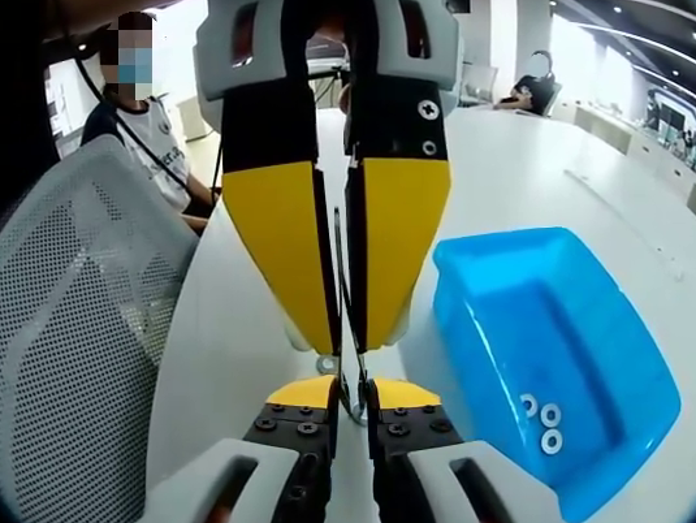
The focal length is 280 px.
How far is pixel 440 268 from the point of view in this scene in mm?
148

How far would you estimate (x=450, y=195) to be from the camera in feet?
0.970

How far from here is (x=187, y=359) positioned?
0.528 feet

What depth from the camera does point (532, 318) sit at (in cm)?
16.4

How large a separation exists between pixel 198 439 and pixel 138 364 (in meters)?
0.092

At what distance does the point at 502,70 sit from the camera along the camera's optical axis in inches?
105.62

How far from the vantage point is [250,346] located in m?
0.170

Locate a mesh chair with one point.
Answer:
[56,367]

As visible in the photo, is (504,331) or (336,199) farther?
(336,199)

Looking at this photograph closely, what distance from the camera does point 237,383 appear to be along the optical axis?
150 mm

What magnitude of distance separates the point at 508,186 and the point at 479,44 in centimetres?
422.4

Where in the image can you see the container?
(523,275)

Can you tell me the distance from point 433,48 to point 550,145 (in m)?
0.651

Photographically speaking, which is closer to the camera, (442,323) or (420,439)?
(420,439)

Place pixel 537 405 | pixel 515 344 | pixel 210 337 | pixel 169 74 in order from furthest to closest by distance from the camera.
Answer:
pixel 169 74 > pixel 210 337 > pixel 515 344 > pixel 537 405

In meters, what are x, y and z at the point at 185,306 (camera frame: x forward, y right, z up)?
(0.196, -0.134, -0.037)

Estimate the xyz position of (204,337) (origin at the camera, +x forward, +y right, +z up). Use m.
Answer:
(0.175, -0.104, -0.055)

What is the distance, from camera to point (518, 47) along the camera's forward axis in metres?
2.361

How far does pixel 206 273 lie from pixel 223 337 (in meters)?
0.076
